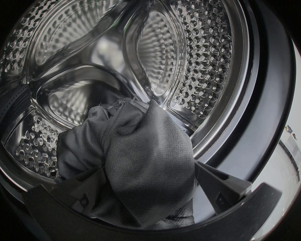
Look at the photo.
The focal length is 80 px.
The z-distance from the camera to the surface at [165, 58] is 0.267 meters.
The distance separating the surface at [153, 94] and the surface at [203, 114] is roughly 0.177 meters.
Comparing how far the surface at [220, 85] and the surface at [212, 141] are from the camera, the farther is the surface at [220, 85].
